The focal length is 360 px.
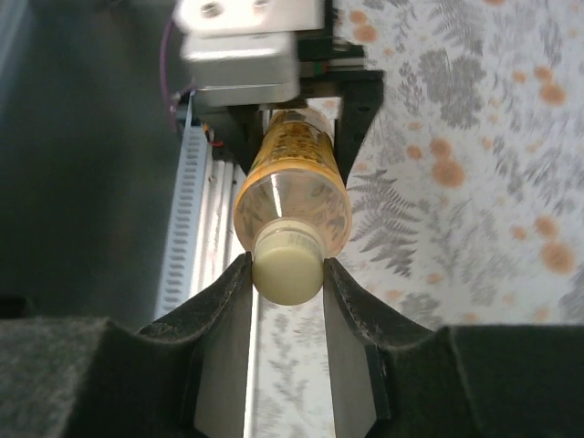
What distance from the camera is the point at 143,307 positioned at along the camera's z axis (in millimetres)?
460

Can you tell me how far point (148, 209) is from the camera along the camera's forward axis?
0.508 meters

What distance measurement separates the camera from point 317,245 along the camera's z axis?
14.8 centimetres

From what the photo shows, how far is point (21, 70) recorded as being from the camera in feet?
2.004

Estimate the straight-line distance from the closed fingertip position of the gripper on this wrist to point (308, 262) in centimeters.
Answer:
1.4

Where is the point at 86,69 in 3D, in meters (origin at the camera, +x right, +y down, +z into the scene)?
(-0.353, -0.251, 0.604)

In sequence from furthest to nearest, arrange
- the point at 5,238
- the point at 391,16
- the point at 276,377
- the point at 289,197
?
the point at 391,16
the point at 5,238
the point at 289,197
the point at 276,377

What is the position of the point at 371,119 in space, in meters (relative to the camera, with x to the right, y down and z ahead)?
(0.044, -0.056, 0.203)

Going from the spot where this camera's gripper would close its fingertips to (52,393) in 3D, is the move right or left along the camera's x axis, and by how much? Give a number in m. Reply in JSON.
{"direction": "left", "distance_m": 0.019}

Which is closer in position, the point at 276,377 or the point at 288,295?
the point at 276,377

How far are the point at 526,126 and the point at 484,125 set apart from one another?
6.1cm

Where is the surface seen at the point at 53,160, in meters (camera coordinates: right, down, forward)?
(-0.368, -0.088, 0.544)

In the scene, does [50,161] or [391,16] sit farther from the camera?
[391,16]

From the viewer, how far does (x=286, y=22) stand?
0.128 metres

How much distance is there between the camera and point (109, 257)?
1.592 ft

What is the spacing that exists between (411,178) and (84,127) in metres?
0.508

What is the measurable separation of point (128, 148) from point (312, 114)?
39.0 centimetres

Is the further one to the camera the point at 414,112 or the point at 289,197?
the point at 414,112

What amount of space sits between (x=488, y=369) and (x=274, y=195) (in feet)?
0.467

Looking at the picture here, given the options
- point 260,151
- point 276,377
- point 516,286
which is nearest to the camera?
point 276,377

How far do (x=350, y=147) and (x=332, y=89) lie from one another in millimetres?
44

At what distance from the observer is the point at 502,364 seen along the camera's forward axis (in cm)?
3.3

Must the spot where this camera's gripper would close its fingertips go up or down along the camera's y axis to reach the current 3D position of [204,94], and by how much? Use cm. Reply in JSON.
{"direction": "up", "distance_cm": 6.9}

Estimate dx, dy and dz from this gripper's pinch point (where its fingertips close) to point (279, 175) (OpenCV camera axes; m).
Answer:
(-0.005, -0.039, 0.021)

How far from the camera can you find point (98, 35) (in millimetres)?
632

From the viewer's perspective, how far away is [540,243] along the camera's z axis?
466 millimetres

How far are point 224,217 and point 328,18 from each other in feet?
1.287
